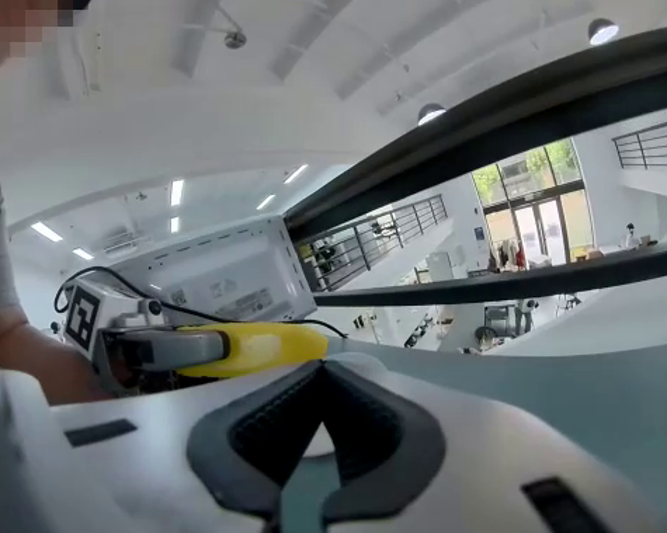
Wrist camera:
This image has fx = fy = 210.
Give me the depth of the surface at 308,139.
The depth is 2.93m.

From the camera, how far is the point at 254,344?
Roughly 0.18m from the viewpoint.

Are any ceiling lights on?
Yes, several ceiling lights are on.

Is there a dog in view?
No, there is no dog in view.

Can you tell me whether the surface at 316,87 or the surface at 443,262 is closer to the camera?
Pretty sure it's the surface at 316,87.

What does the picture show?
A wide-angle view past dark gripper jaws shows a bright white room with a railed upper level, tall windows, and a yellow object beside a device with a black-and-white marker.

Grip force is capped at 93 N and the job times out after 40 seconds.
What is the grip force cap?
The grip force cap is 93 N.

